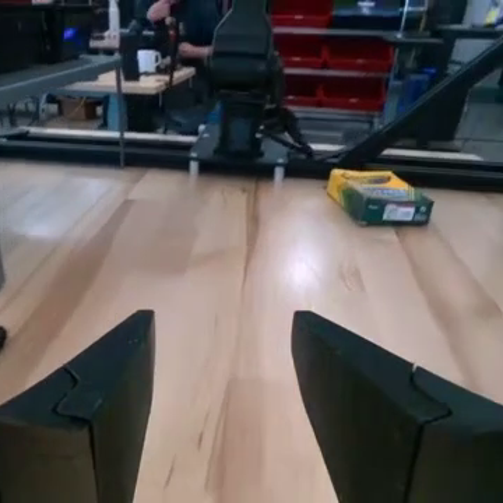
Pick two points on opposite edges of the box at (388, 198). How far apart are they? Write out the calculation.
Actual size ≈ 10.4 cm
Endpoints: (329, 195), (431, 201)
Size in pixels = √((431 − 329)² + (201 − 195)²) = 102 px
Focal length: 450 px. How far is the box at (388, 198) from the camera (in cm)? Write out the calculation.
Depth = focal length × actual size ÷ size in pixels = 450 × 10.4 ÷ 102 = 45.9 cm
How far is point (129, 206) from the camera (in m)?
0.483
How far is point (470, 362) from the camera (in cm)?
27.0
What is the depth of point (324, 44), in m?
3.591
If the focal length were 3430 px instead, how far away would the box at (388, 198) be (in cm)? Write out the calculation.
Depth = focal length × actual size ÷ size in pixels = 3430 × 10.4 ÷ 102 = 349.7 cm
